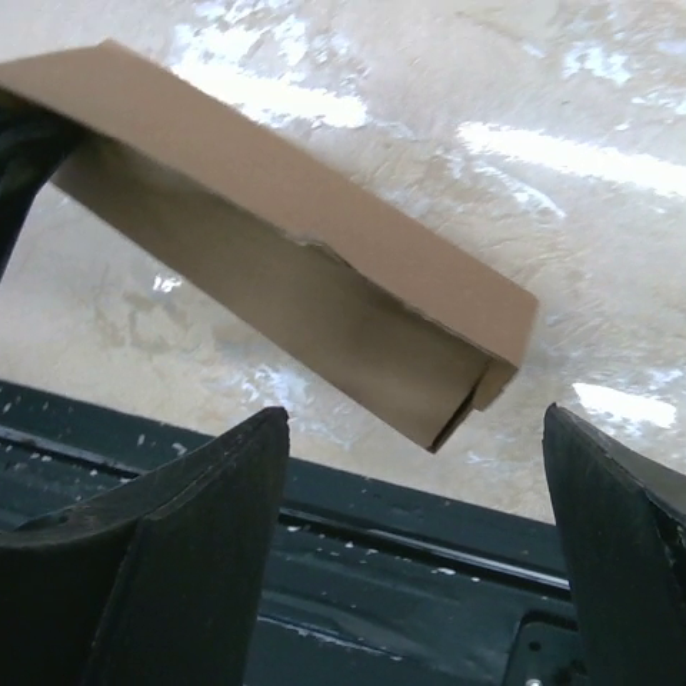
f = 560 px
the cardboard @ (433, 363) left-right offset from the gripper axis: Right: 0.7 cm.
fingers to the cardboard @ (433, 363) forward along the gripper's axis: 4.7 cm.
